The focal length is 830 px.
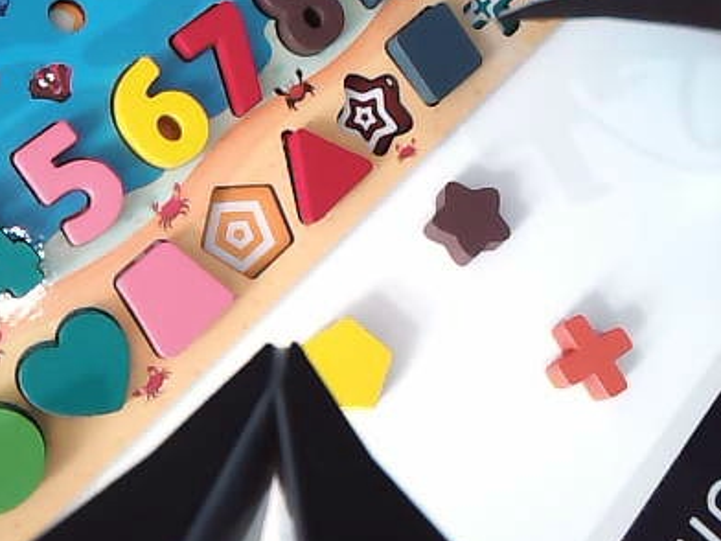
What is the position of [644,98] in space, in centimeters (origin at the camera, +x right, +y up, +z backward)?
(13.2, 8.1, -39.5)

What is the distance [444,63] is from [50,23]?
6.15 inches

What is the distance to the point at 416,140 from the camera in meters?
0.347

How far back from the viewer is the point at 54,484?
27.5 centimetres

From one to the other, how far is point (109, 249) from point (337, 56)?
12.1cm

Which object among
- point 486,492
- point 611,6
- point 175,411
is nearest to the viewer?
point 611,6

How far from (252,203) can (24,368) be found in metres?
0.100

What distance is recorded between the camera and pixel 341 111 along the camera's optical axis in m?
0.333

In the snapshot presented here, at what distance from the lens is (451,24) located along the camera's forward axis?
0.351m

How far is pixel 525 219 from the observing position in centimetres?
36.0

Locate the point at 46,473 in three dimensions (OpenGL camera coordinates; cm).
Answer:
(-10.4, -6.7, -27.5)

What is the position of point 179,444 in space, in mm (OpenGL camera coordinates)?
(-19, -18, -86)

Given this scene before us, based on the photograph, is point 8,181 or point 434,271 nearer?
point 8,181

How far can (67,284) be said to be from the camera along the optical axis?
0.922 feet

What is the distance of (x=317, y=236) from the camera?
323 mm

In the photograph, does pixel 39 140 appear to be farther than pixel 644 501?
No

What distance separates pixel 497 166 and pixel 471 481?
0.131 meters

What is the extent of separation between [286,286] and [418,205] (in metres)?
0.068

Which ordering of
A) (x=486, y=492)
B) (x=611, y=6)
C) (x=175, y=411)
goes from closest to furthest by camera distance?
(x=611, y=6), (x=175, y=411), (x=486, y=492)

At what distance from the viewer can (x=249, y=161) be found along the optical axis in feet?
1.029

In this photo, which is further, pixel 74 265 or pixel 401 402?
pixel 401 402

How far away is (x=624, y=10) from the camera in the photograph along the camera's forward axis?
26.2 centimetres
